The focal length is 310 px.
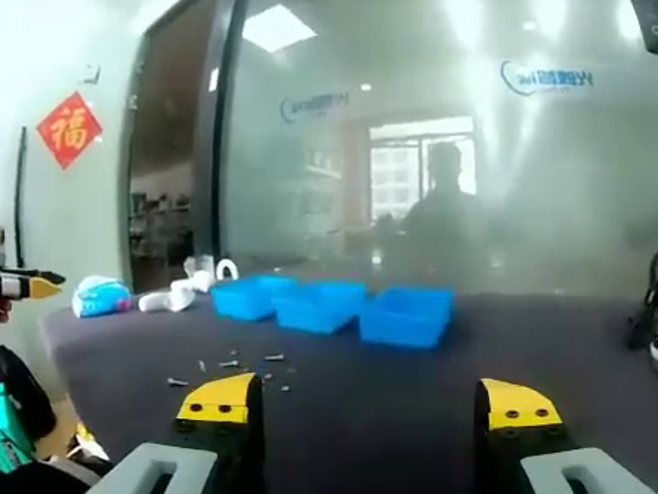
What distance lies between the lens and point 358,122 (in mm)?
803

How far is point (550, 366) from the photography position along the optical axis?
296 mm

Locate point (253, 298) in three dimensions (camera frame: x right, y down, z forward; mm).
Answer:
(-143, 96, 574)

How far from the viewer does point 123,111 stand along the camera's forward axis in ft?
4.85

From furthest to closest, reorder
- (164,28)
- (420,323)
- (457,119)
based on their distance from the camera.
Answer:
(164,28) → (457,119) → (420,323)

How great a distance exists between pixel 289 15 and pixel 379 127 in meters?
0.59

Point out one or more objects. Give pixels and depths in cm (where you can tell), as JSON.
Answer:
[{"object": "red paper decoration", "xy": [68, 129]}, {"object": "bins", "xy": [337, 305], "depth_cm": 51.2}]

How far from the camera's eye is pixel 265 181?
0.98m

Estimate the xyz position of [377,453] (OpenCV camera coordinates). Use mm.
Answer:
(33, 168, 213)

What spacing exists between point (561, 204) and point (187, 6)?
2.03 meters

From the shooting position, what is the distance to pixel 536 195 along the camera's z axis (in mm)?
604

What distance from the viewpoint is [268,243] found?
1.00m

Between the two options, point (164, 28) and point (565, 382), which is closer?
point (565, 382)

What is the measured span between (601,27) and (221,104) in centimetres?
127.1

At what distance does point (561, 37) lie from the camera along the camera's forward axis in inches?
19.61

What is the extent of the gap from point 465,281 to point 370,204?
1.027ft

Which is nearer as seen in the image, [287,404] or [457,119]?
[287,404]

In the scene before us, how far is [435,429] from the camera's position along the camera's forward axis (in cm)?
23.3
